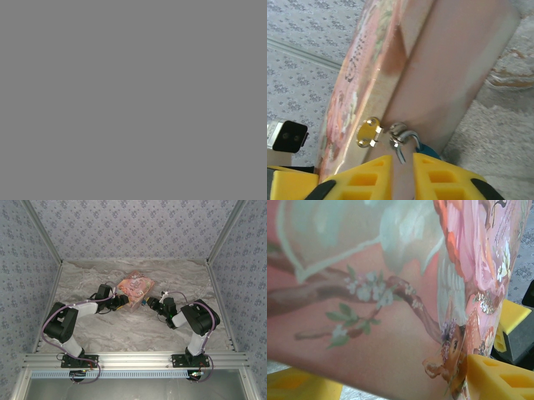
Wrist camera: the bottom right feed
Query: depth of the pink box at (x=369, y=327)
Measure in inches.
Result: around 1.8 inches
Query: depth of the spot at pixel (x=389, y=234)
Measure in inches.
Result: around 1.8 inches
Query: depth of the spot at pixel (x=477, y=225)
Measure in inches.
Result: around 3.1 inches
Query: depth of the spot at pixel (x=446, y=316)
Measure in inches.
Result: around 2.7 inches
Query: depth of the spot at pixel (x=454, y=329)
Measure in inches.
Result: around 2.9 inches
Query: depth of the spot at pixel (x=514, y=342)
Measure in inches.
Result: around 6.5 inches
